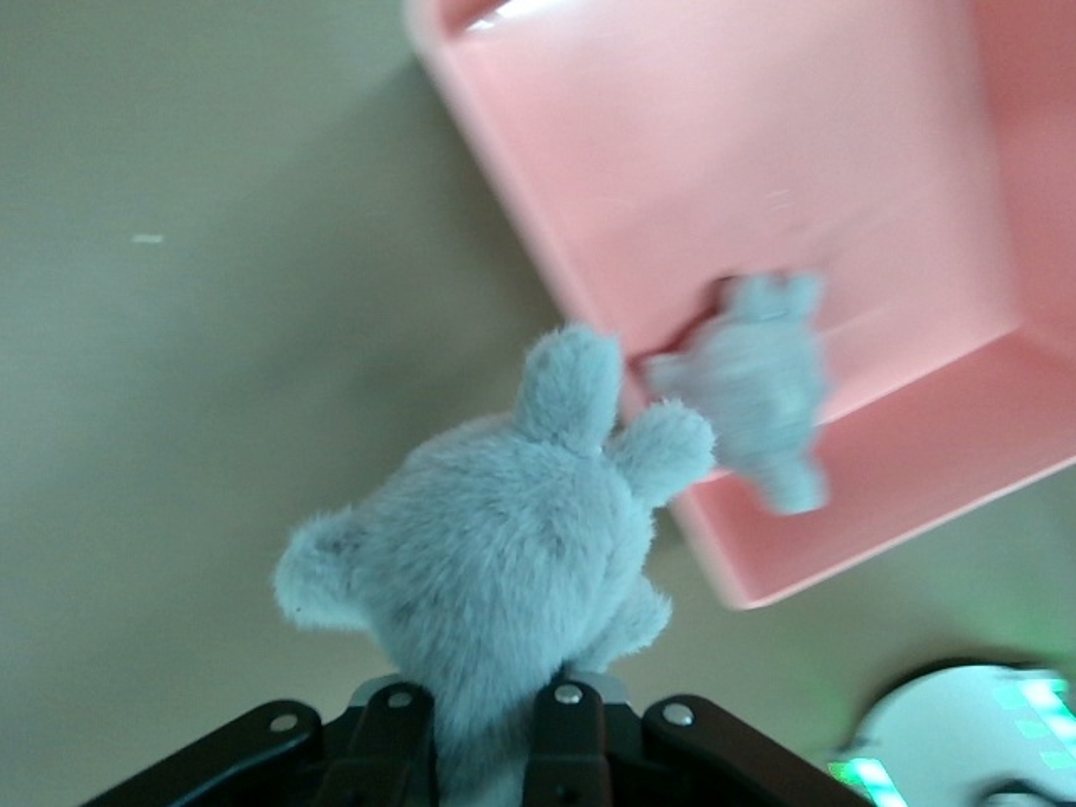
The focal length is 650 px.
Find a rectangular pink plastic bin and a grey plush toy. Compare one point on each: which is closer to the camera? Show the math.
Rectangular pink plastic bin: at (666, 147), depth ≈ 32.7 cm
Grey plush toy: at (488, 567), depth ≈ 12.5 cm
Depths: 12.5 < 32.7
Answer: grey plush toy
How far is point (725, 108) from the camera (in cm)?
32.2
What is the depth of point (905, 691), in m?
0.53
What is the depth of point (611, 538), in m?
0.14
